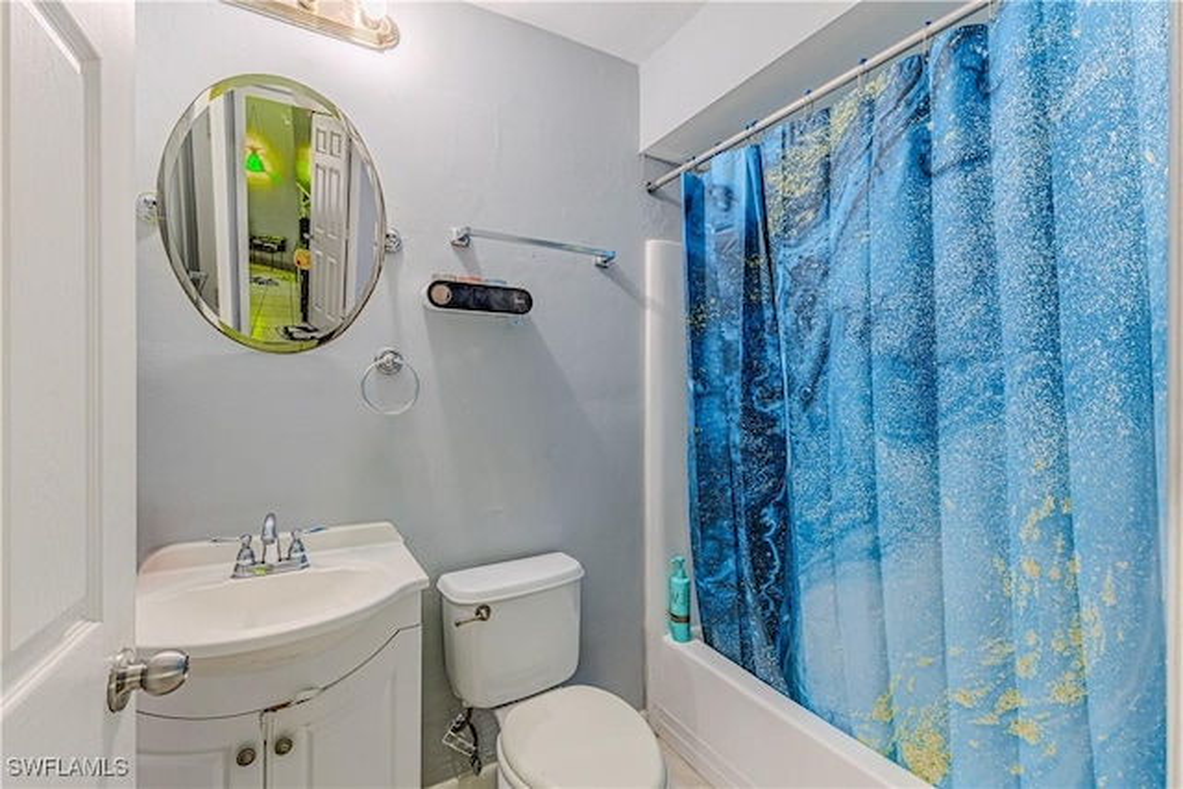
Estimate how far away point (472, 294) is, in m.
1.444
